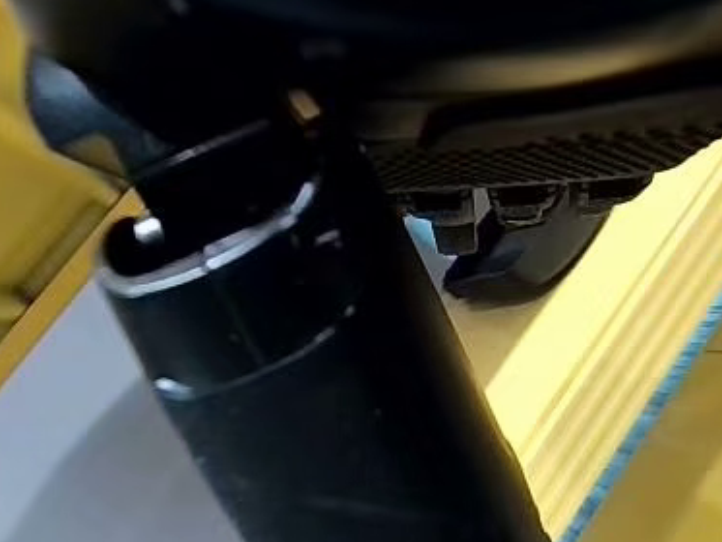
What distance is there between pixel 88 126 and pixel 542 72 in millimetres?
43

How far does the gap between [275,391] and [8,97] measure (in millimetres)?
367

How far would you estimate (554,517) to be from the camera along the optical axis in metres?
0.306

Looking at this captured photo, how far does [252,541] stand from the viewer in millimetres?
72

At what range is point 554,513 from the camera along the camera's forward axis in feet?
1.004

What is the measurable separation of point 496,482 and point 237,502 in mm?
32

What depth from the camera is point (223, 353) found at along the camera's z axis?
64mm

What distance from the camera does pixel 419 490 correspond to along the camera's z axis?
0.068 metres

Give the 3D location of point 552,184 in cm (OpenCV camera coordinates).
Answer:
(2.8, -1.3, 8.3)

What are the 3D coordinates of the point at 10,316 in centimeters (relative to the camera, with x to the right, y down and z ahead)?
(-34.8, 4.9, 65.9)

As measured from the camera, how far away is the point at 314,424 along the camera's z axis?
66 millimetres

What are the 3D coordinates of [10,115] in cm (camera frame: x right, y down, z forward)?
(-19.7, -8.7, 38.6)

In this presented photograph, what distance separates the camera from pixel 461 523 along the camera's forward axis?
0.228 ft

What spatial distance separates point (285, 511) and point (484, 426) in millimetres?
26

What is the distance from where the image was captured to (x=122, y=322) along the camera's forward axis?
0.066 m

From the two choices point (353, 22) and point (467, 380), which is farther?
point (467, 380)

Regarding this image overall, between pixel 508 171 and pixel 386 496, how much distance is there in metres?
0.042

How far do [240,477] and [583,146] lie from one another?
0.055m

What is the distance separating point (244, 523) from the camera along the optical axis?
0.234 ft
